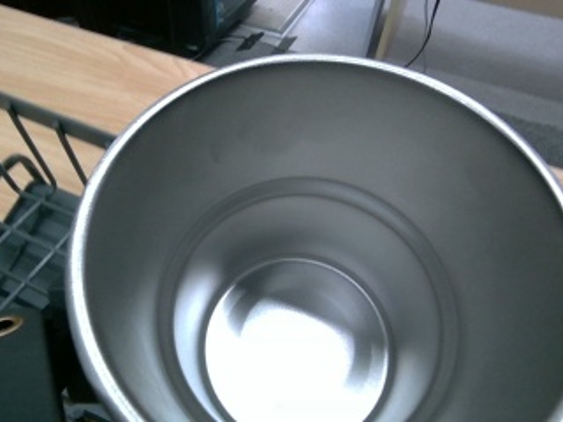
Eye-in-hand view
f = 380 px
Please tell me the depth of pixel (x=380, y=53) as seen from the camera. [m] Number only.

1.47

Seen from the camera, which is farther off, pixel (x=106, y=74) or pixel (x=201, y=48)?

pixel (x=201, y=48)

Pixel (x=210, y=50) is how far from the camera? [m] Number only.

1.56

